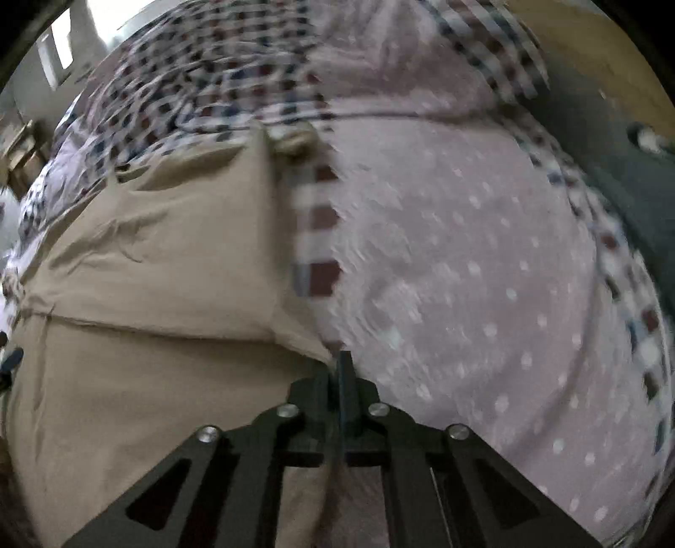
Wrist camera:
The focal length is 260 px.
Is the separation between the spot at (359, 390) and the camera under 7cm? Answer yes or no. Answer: no
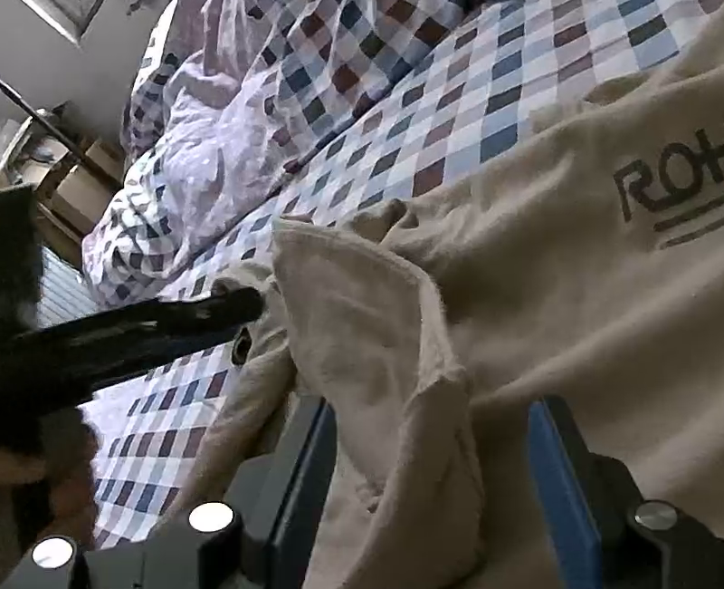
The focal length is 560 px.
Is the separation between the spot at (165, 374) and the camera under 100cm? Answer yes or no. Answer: yes
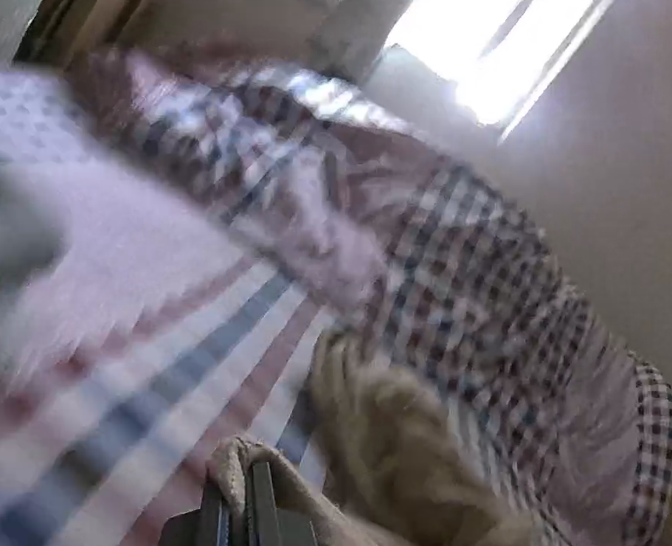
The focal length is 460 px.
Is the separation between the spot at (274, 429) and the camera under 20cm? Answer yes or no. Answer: no
